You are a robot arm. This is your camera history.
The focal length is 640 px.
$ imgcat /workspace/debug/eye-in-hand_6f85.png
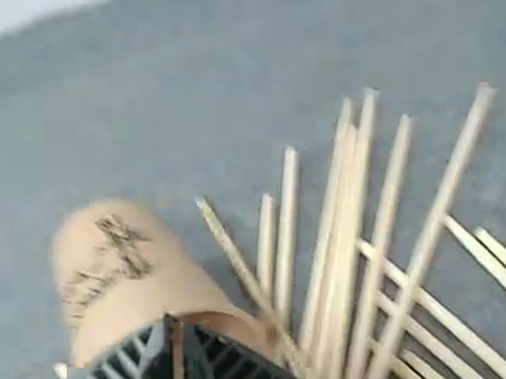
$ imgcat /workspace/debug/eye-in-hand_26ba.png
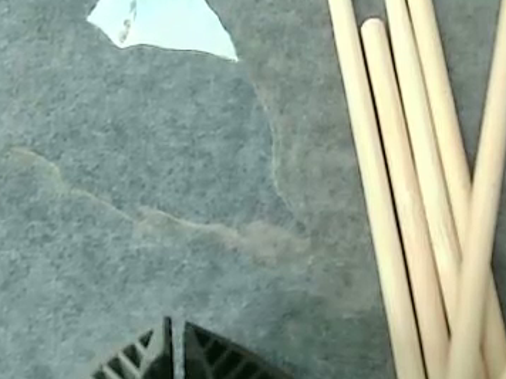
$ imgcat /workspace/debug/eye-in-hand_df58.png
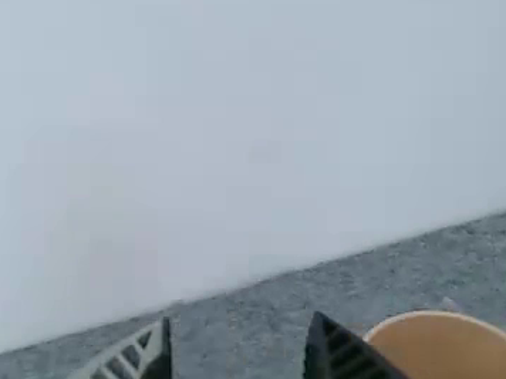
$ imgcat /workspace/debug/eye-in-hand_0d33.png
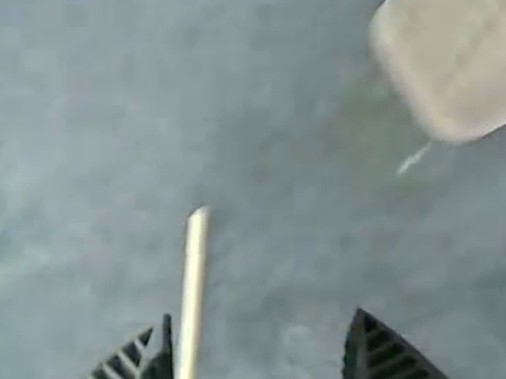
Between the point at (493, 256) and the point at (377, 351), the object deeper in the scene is the point at (493, 256).
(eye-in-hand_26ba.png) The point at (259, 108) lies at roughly 16.6 cm from the camera.
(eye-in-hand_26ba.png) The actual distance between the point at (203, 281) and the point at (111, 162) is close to 4.1 cm.
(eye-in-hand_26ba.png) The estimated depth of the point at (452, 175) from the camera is 14.9 cm.
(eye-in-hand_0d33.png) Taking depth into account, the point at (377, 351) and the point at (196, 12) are 22.6 cm apart.
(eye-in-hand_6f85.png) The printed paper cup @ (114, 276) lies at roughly 23.2 cm from the camera.
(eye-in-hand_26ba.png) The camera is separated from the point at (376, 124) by 15.7 cm.
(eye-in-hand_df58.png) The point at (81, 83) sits 40.6 cm from the camera.
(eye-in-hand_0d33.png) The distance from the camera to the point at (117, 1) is 30.7 cm.
